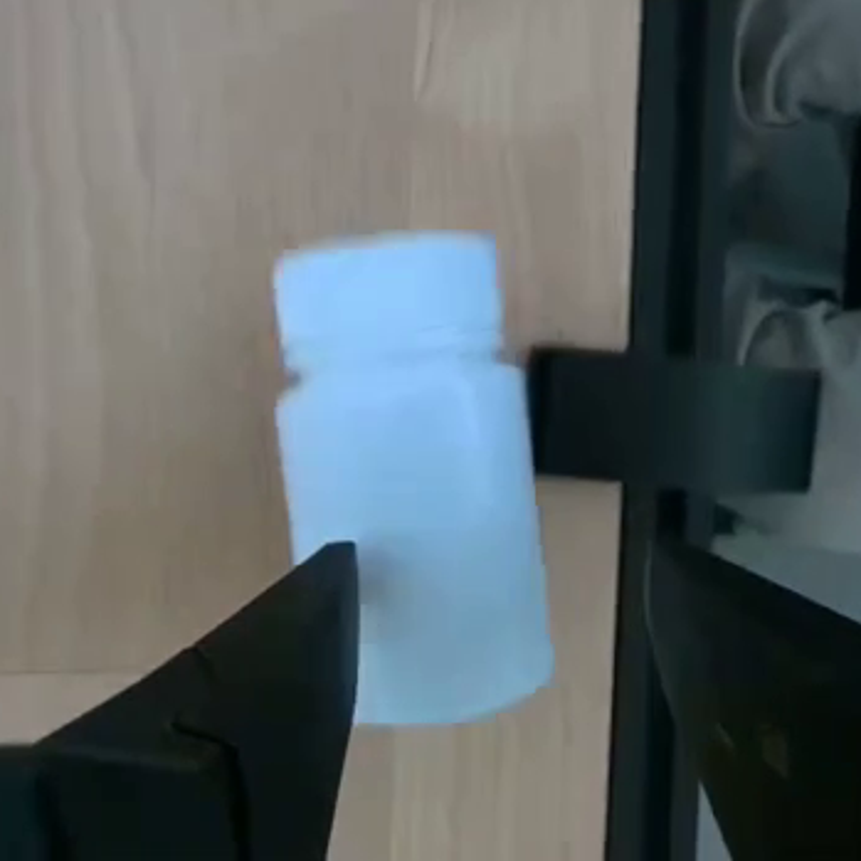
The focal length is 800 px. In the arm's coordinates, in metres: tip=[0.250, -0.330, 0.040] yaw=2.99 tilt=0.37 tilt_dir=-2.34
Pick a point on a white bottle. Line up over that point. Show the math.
White bottle: at (403, 408)
Where the gripper would land: (484, 555)
Error right in the picture ≈ -0.012 m
Error up in the picture ≈ 0.021 m
Picture right, in the arm's axes = (cos(yaw), sin(yaw)) = (cos(2.99), sin(2.99)) = (-0.989, 0.151)
Picture up, in the arm's axes = (-sin(yaw), cos(yaw)) = (-0.151, -0.989)
Move = error right × picture right + error up × picture up = -0.012 × (-0.989, 0.151) + 0.021 × (-0.151, -0.989) = (0.009, -0.023) m
Goal = tip + move = (0.250, -0.330) + (0.009, -0.023) = (0.259, -0.353) m
Length of the move = √(0.009² + (-0.023)²) = 0.025 m
Already lined up (within 0.02 m)? 0.025 ≥ 0.02, so no
